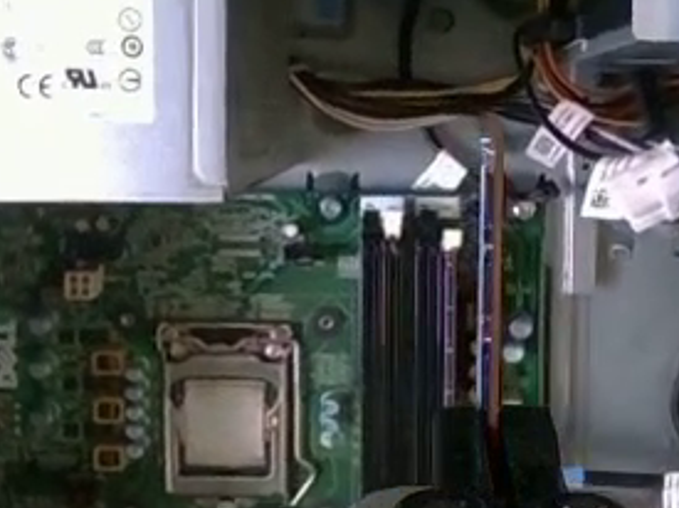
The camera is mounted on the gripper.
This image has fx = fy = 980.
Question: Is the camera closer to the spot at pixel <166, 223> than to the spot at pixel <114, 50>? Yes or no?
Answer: No

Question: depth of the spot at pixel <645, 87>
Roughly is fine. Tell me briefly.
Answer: Roughly 13 in.

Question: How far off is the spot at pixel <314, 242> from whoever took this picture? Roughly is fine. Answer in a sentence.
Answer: The depth is 15 in.

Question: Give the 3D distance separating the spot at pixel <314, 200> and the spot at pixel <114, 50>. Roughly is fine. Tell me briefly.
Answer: About 6 in apart.

